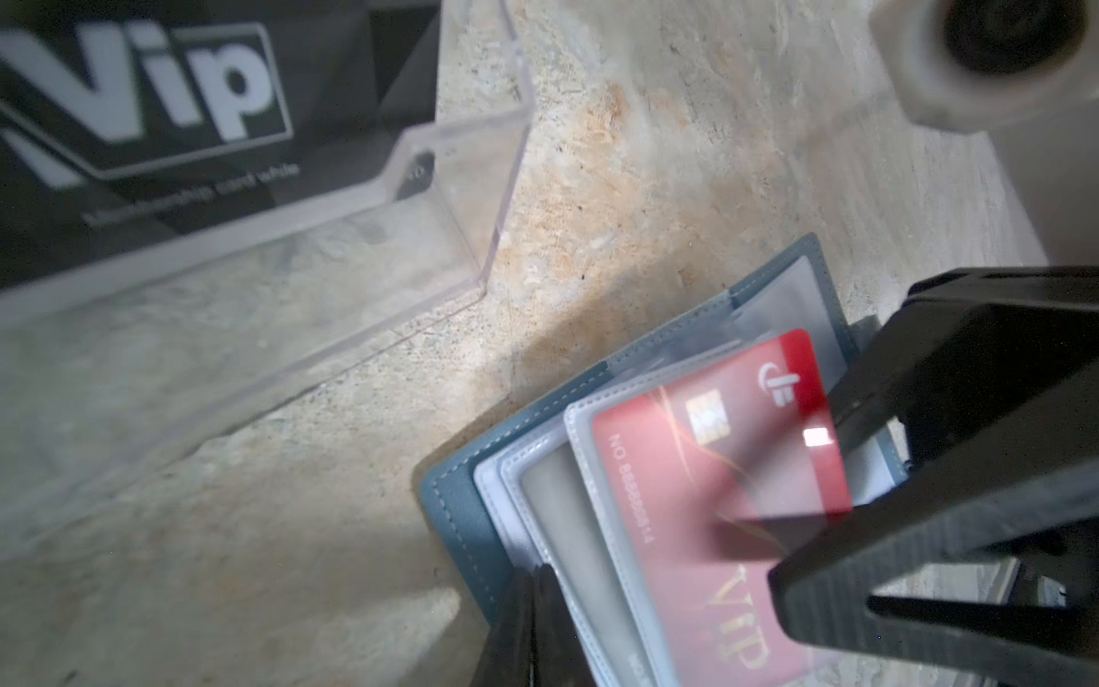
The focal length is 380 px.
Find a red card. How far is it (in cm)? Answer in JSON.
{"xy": [719, 451], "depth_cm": 8.9}
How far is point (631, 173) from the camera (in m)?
0.136
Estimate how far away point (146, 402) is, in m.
0.068
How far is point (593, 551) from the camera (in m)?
0.097
